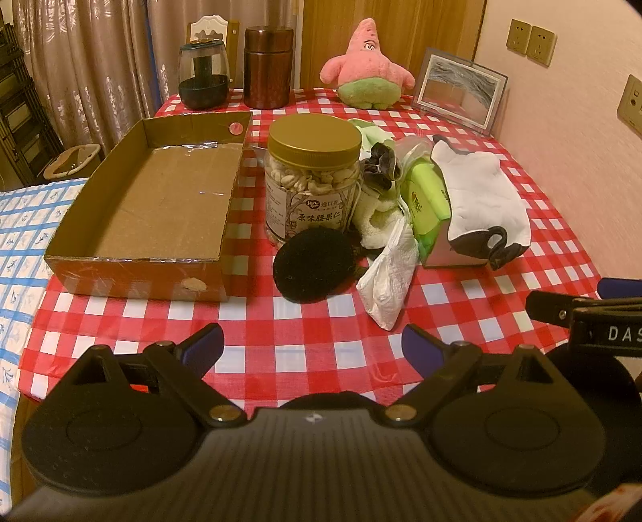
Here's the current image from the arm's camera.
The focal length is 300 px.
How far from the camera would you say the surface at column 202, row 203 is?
38.5 cm
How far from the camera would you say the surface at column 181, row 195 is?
39.4 cm
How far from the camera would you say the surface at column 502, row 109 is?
58.7 cm
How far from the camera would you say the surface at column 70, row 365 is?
21.4 cm
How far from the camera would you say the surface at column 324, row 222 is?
30.4 cm
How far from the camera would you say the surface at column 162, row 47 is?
117.1 cm
